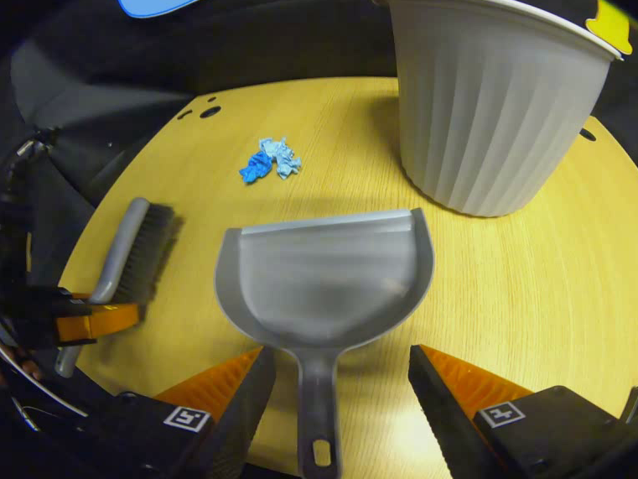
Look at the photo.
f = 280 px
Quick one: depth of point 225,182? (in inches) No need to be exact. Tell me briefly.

The camera sees point 225,182 at a depth of 14 in.

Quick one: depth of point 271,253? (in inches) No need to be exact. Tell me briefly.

The camera sees point 271,253 at a depth of 10 in.

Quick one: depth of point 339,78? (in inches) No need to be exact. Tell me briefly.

The camera sees point 339,78 at a depth of 19 in.

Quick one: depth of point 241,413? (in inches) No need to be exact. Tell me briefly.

The camera sees point 241,413 at a depth of 3 in.

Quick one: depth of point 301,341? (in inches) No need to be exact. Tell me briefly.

The camera sees point 301,341 at a depth of 8 in.

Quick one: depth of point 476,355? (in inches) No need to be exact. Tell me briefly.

The camera sees point 476,355 at a depth of 7 in.

